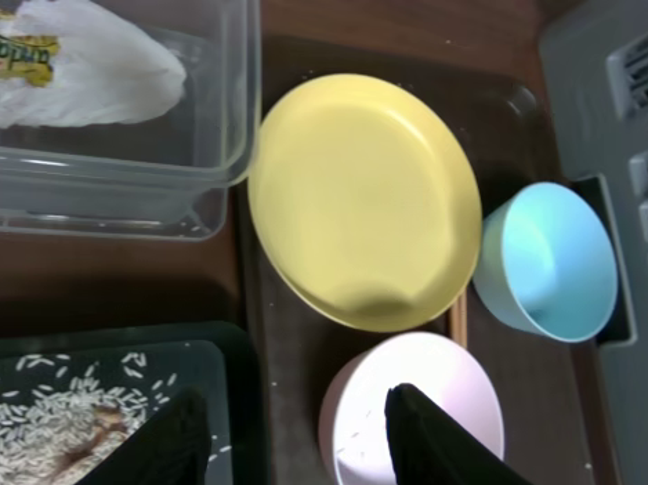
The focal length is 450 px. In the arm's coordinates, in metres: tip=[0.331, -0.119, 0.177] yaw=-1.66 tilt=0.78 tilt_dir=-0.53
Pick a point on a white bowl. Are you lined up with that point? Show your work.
White bowl: pixel (417, 358)
Going straight down, the gripper lands at: (167, 374)
Gap right in the image ≈ 0.149 m
Gap up in the image ≈ 0.011 m
Image right, in the arm's axes = (cos(yaw), sin(yaw)) = (cos(-1.66), sin(-1.66)) = (-0.089, -0.996)
Image up, in the arm's axes = (-sin(yaw), cos(yaw)) = (0.996, -0.089)
Move = gap right × image right + gap up × image up = 0.149 × (-0.089, -0.996) + 0.011 × (0.996, -0.089) = (-0.002, -0.149) m
New position = tip + move = (0.331, -0.119) + (-0.002, -0.149) = (0.329, -0.268) m
Length of the move = √((-0.002)² + (-0.149)²) = 0.149 m
Lined up (within 0.02 m)? 0.149 ≥ 0.02, so no
